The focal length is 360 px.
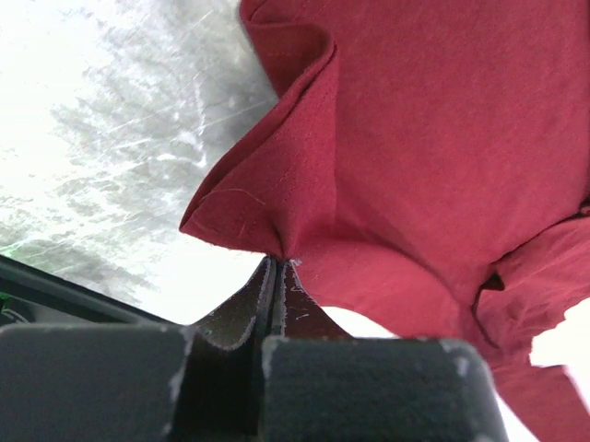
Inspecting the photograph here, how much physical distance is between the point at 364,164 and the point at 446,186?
74mm

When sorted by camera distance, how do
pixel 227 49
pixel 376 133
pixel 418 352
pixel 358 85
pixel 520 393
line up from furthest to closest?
pixel 520 393 → pixel 376 133 → pixel 358 85 → pixel 227 49 → pixel 418 352

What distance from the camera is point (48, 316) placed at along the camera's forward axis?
0.744ft

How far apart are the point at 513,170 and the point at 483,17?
130mm

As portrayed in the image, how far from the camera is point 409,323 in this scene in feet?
1.106

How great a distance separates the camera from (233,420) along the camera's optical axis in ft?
0.196

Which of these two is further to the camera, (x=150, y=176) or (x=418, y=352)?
(x=150, y=176)

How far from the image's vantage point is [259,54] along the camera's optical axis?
159mm

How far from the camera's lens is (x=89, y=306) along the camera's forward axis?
0.244 m

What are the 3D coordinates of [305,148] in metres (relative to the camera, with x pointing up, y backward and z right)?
(0.031, -0.151, 0.005)

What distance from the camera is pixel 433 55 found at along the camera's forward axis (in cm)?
18.2

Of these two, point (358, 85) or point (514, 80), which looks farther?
point (514, 80)

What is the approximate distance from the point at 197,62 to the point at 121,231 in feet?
0.356

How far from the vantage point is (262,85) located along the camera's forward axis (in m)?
0.172

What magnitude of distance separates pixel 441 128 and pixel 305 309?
0.563 ft

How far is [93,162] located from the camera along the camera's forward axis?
17.5 centimetres

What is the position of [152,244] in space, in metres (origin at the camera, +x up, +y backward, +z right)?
(-0.013, -0.223, -0.087)

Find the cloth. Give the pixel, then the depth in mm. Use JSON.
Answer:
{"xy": [304, 197], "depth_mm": 169}
